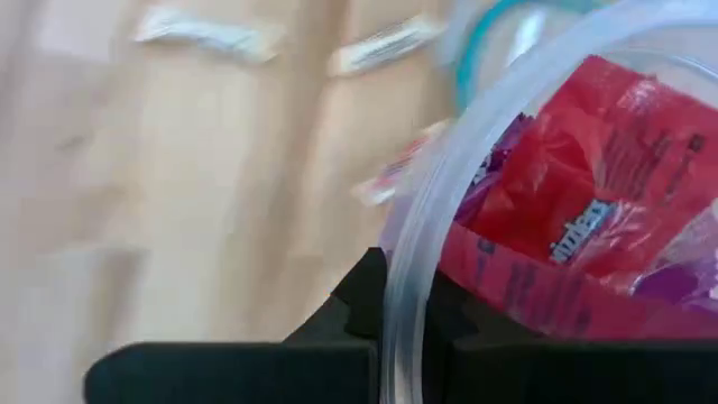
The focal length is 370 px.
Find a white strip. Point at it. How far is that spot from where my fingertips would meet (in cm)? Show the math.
Where the fingertips would meet: pixel (392, 265), depth ≈ 10.9 cm
White strip: pixel (168, 24), depth ≈ 22.4 cm
Ahead = object depth − fingertip depth = 22.4 − 10.9 = 11.5 cm
Right of the fingertips ≈ -12.7 cm
Down from the fingertips ≈ -12.9 cm
Total distance = √(ahead² + right² + down²) = √(11.5² + (-12.7)² + (-12.9)²) = 21.4 cm
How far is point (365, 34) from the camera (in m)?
0.25
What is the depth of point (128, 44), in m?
0.22
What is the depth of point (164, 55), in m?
0.23
